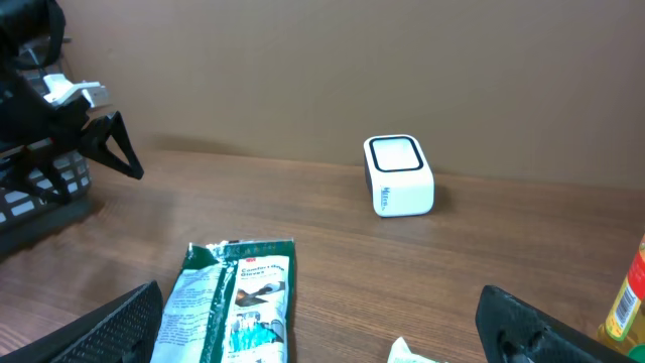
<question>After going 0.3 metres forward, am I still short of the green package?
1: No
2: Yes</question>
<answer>1</answer>
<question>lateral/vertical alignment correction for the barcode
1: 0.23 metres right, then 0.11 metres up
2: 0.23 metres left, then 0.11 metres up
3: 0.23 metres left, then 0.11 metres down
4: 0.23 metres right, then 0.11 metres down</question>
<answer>4</answer>
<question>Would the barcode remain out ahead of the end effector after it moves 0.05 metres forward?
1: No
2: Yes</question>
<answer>2</answer>
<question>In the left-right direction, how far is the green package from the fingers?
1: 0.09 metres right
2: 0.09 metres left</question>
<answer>2</answer>
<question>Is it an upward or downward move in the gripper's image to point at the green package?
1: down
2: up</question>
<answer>1</answer>
